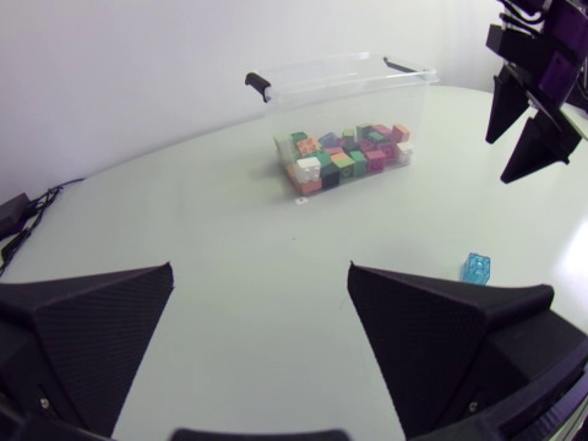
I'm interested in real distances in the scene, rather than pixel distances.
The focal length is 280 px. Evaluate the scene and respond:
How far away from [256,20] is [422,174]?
1.724 ft

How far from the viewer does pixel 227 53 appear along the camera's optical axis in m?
0.578

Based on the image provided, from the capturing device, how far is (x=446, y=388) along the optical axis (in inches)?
2.01

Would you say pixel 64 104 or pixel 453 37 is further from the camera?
pixel 453 37

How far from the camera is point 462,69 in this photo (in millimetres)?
896

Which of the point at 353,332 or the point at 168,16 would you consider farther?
the point at 168,16

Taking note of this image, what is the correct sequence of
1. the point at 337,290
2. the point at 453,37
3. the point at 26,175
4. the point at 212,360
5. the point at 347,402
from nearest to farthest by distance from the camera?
the point at 347,402
the point at 212,360
the point at 337,290
the point at 26,175
the point at 453,37

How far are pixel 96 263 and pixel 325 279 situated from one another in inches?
14.17

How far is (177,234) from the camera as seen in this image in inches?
15.98

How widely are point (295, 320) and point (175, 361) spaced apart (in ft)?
0.460

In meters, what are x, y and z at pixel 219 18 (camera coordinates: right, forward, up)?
(-0.163, 0.516, 0.478)

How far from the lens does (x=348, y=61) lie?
47.0 centimetres

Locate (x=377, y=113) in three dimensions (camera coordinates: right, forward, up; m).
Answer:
(0.127, 0.374, 0.154)

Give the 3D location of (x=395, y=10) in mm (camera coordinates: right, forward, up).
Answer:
(348, 652, 647)

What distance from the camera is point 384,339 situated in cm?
8.2

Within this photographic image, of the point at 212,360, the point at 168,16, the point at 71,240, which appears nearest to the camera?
the point at 212,360

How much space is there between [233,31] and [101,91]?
361 mm

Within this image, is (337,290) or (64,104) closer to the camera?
(337,290)

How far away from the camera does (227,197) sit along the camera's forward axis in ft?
1.515

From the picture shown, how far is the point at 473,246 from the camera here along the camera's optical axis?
1.075 ft

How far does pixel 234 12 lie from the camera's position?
1.702ft

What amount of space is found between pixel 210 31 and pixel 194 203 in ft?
1.402

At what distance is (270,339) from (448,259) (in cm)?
24.2
